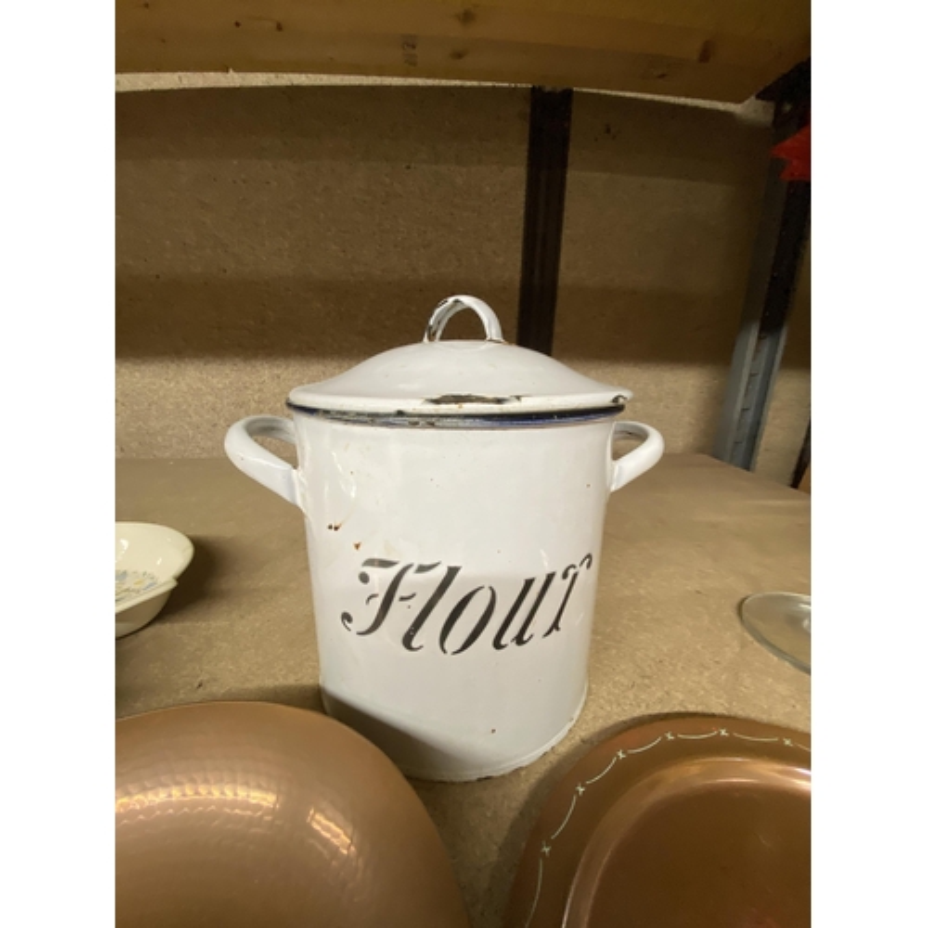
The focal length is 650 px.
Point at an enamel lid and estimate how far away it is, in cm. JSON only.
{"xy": [459, 379], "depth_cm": 42.1}
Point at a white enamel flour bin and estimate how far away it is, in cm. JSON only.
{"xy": [451, 542], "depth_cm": 44.3}
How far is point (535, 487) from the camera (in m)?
0.442
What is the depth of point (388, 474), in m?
0.433
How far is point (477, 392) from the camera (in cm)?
40.9
